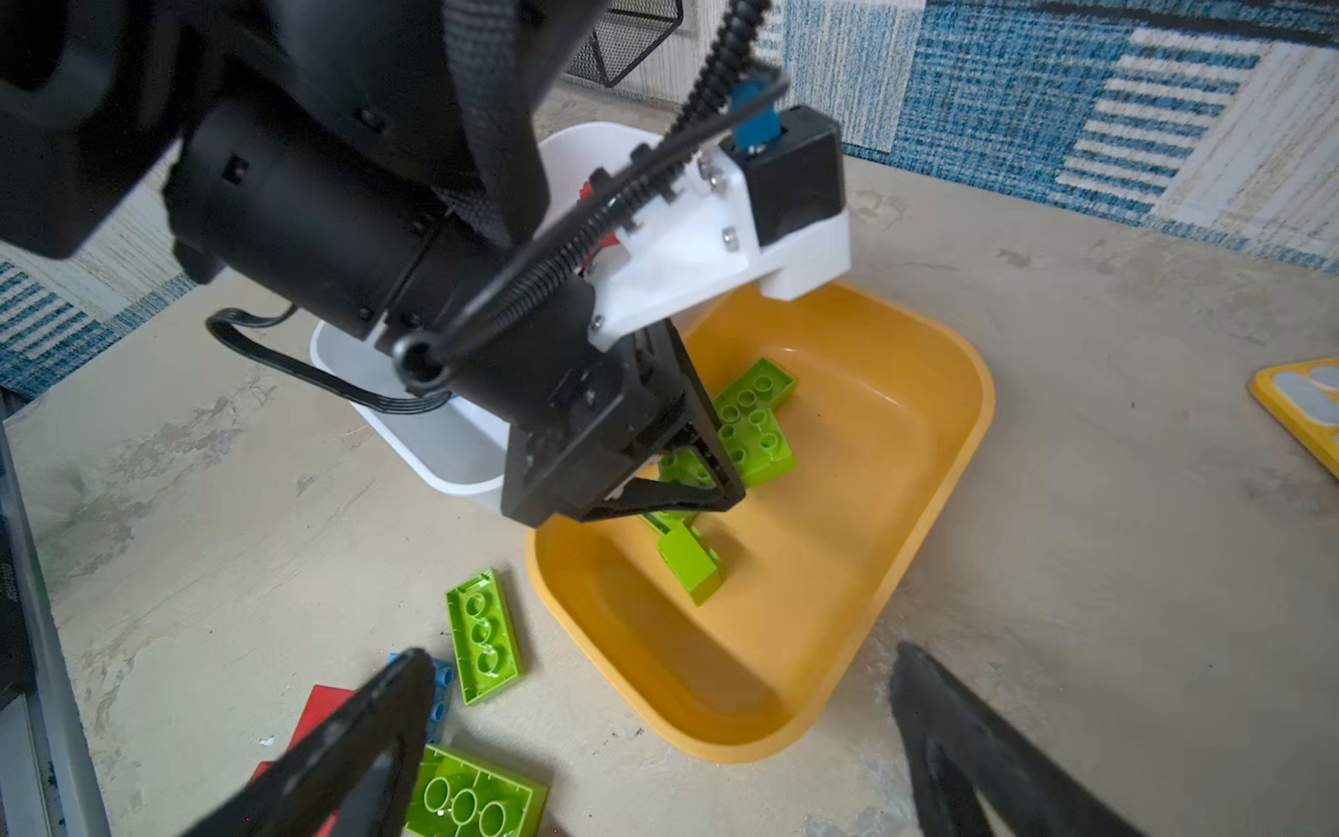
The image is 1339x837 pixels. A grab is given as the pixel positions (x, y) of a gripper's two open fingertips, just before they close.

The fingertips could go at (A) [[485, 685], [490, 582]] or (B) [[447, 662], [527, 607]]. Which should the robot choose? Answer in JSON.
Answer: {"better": "B", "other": "too_narrow"}

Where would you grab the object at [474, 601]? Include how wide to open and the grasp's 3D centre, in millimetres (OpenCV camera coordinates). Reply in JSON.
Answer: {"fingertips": [[446, 658], [529, 610]], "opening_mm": 54, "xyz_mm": [-104, 125, 283]}

